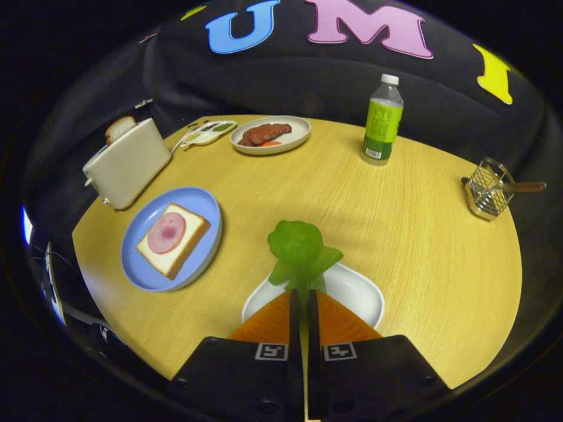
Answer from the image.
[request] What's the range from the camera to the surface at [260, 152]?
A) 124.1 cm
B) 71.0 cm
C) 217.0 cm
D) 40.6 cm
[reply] D)
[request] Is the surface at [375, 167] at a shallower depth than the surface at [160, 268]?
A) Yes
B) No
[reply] B)
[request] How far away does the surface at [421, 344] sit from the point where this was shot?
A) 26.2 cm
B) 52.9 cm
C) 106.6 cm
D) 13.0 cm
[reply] D)
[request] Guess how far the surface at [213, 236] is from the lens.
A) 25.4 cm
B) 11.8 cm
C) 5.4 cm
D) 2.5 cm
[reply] A)
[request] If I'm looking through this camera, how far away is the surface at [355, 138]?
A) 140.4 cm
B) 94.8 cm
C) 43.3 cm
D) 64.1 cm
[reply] C)
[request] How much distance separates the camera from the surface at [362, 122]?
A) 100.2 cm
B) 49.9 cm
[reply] B)
